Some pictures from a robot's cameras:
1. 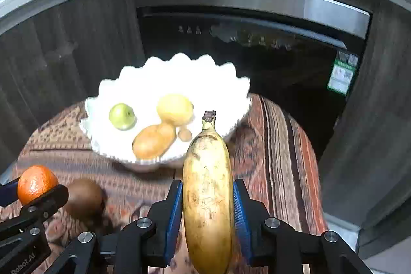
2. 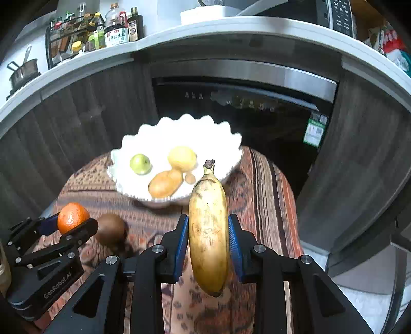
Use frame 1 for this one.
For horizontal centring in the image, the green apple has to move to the right.
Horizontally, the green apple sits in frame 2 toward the left.
